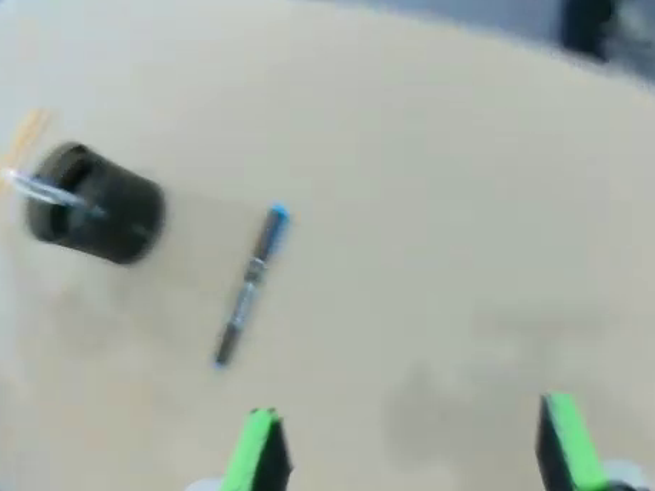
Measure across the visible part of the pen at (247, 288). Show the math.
Physical span ≈ 13.4 cm
Opposite edges: (216, 366), (282, 206)
Apparent span = √((282 - 216)² + (366 - 206)²) = 173 px
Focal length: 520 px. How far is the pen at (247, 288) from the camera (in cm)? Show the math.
Distance from the camera = focal length × physical span / apparent span = 520 × 13.4 / 173 = 40.3 cm
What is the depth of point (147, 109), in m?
0.429
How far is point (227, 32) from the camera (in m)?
0.429
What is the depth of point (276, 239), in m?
0.389
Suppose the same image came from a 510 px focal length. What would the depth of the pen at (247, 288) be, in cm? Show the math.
Distance from the camera = focal length × physical span / apparent span = 510 × 13.4 / 173 = 39.5 cm
